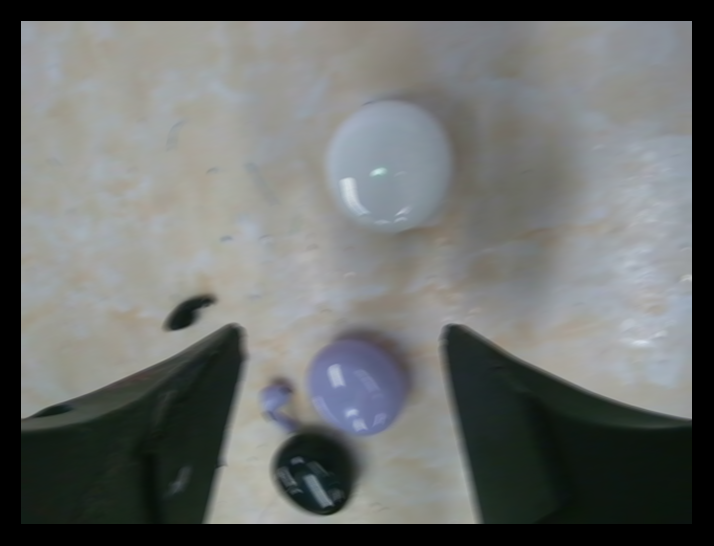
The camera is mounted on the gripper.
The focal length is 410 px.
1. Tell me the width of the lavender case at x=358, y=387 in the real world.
48 mm
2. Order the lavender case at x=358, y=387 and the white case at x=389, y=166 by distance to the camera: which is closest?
The white case
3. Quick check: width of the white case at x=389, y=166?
49 mm
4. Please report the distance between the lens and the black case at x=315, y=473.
222 mm
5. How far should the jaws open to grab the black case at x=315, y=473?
47 mm
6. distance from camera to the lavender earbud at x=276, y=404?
229 mm
